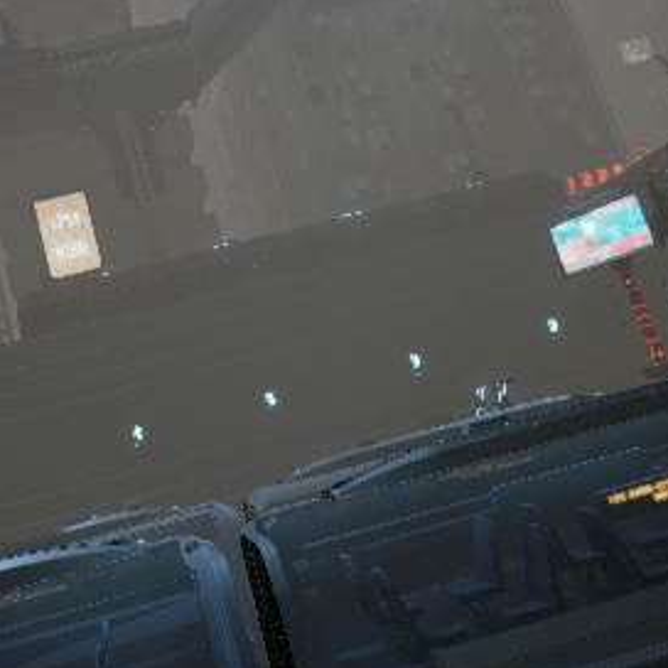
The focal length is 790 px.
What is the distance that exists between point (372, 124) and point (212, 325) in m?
21.0

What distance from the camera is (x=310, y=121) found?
44729mm

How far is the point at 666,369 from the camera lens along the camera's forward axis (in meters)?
21.9

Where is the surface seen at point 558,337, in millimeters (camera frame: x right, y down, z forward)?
(8787, 47, 35011)

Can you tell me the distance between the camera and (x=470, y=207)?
35509 mm

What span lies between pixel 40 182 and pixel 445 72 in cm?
2415

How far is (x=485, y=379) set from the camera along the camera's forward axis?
111 ft

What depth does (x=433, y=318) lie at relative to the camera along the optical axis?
3368cm

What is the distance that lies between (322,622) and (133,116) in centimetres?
2733

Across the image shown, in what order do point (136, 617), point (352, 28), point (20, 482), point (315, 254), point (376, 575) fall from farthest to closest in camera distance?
point (352, 28)
point (315, 254)
point (20, 482)
point (136, 617)
point (376, 575)

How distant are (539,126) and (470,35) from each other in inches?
288

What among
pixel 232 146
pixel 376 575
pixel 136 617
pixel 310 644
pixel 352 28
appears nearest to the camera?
pixel 376 575

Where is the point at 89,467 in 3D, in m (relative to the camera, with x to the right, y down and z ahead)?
(-9.63, 5.20, 29.57)

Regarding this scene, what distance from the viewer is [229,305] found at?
31.8m

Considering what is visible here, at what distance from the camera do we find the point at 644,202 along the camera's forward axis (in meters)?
21.2

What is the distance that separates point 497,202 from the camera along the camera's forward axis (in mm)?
35775

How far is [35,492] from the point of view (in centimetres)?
2912

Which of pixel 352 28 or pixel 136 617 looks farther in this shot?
pixel 352 28

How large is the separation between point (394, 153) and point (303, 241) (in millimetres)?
15922

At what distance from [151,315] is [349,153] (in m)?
18.7

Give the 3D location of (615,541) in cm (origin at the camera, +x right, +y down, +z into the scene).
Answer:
(245, 188, 796)

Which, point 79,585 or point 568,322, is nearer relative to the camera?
point 79,585

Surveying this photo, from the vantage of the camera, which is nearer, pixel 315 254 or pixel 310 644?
pixel 310 644
